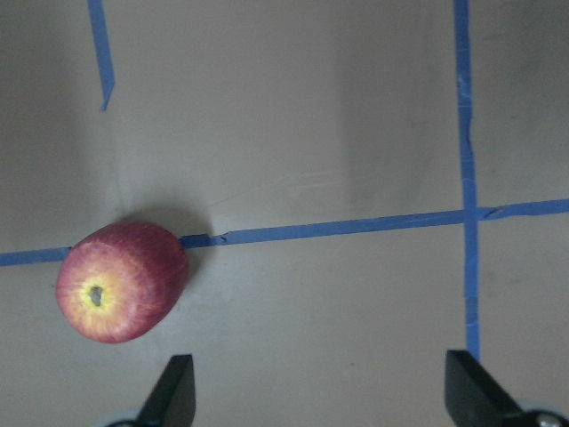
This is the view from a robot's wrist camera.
Determine how far the end effector tips are from the apple at <121, 279>. Reply in plain English. Answer: roughly 5.6 inches
